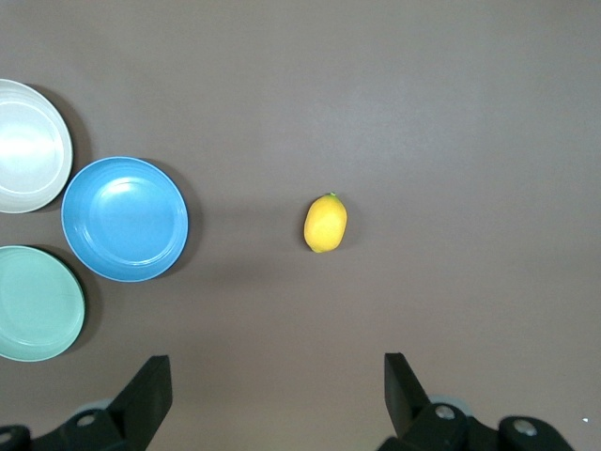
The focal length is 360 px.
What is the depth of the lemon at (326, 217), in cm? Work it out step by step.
Real size ≈ 9.0 cm
Opposite edges: (318, 251), (333, 192)
Apparent size = √((333 − 318)² + (251 − 192)²) = 61 px
Distance from the camera = focal length × real size ÷ apparent size = 360 × 9.0 ÷ 61 = 53.1 cm
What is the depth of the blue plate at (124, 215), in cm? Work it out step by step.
Real size ≈ 19.6 cm
Opposite edges: (62, 219), (187, 219)
Apparent size = 187 − 62 = 125 px
Distance from the camera = focal length × real size ÷ apparent size = 360 × 19.6 ÷ 125 = 56.4 cm
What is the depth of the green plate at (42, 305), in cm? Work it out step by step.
Real size ≈ 18.6 cm
Opposite edges: (42, 251), (42, 360)
Apparent size = 360 − 251 = 109 px
Distance from the camera = focal length × real size ÷ apparent size = 360 × 18.6 ÷ 109 = 61.4 cm
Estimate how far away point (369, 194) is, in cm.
58.0
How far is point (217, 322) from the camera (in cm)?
61.9
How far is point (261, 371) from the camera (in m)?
0.63
